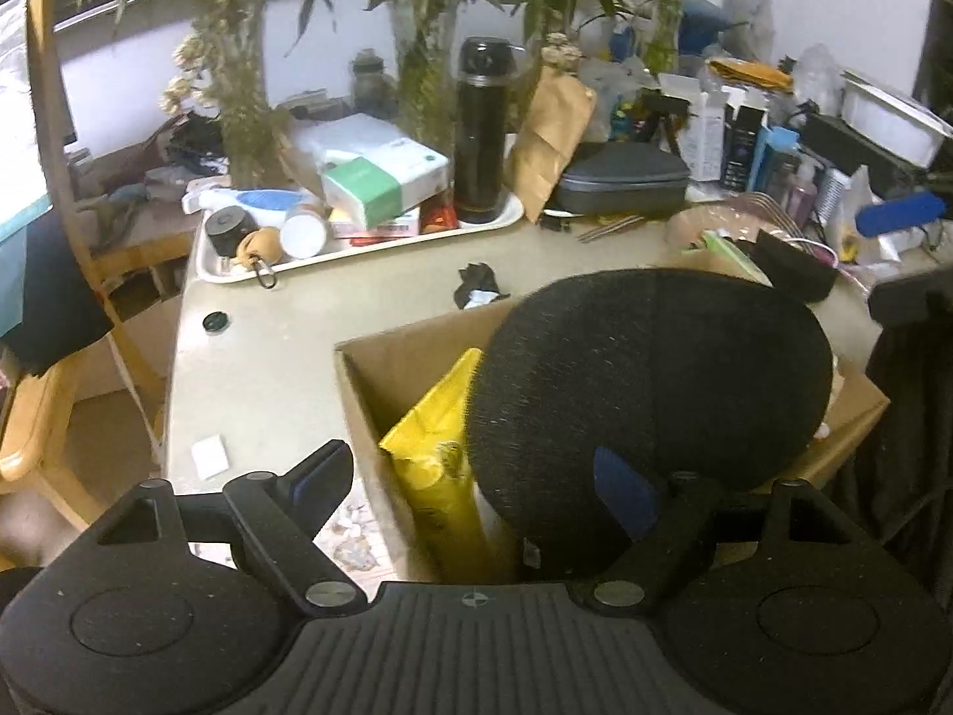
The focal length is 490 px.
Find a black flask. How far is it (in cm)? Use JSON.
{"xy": [486, 61], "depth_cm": 49.1}
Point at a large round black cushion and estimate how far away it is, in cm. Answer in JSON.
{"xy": [669, 369], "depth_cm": 17.3}
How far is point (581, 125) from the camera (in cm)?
56.2
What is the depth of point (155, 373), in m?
0.93
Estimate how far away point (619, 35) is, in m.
1.11
